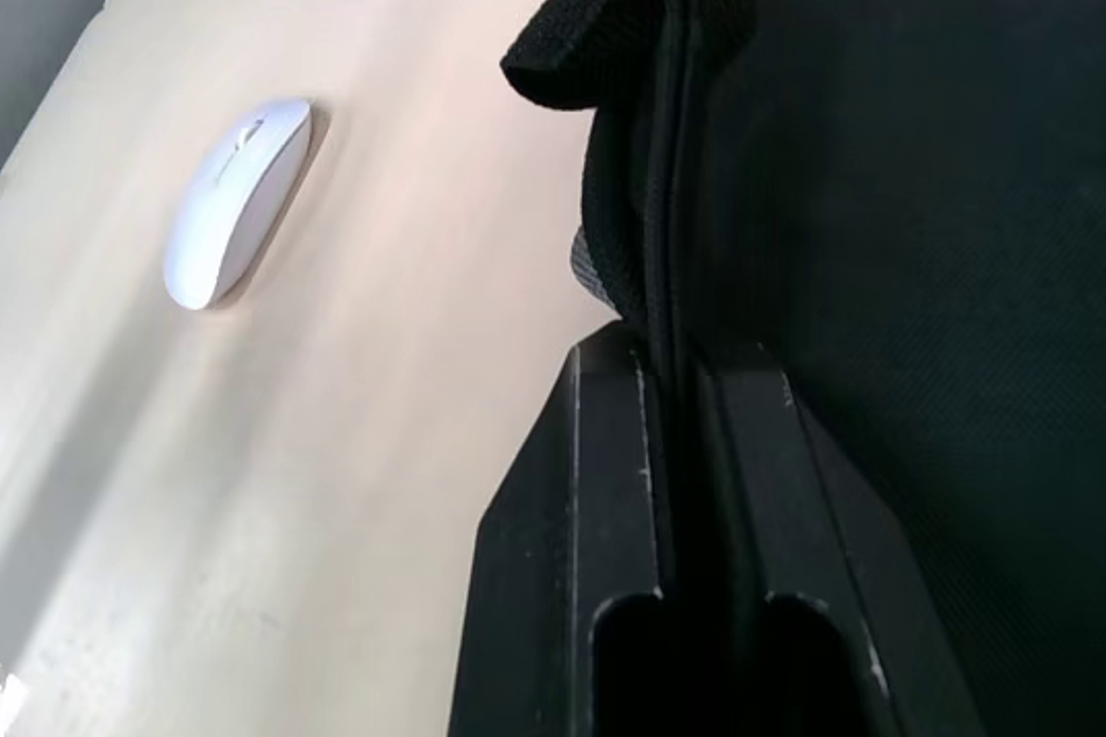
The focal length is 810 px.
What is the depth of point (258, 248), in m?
0.344
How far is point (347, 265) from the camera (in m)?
0.303
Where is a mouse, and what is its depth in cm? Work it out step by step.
Position in the image: (236, 201)
Endpoints: (183, 306), (286, 100)
Size in the image = sqrt((286 - 183)^2 + (306 - 100)^2) = 230 px
True size: about 10.3 cm
Distance from the camera = focal length * true size / size in the image = 810 * 10.3 / 230 = 36.3 cm
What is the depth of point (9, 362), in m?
0.455
